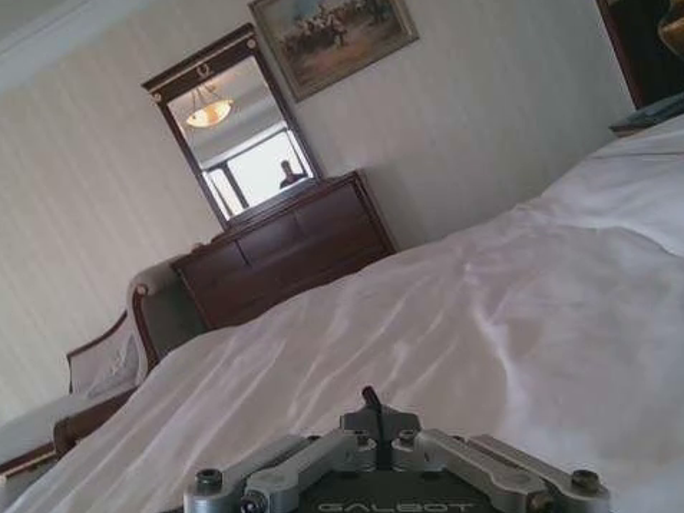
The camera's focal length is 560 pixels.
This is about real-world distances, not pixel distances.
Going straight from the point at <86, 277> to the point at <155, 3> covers 1.73 m.
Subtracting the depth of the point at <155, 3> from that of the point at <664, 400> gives -2.95 m.
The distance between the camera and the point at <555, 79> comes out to 3.22 m.
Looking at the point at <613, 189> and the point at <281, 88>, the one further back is the point at <281, 88>.
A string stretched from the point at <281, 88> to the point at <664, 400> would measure 3.21 m.
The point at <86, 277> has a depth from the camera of 3.67 m.
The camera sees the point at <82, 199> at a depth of 3.59 m.
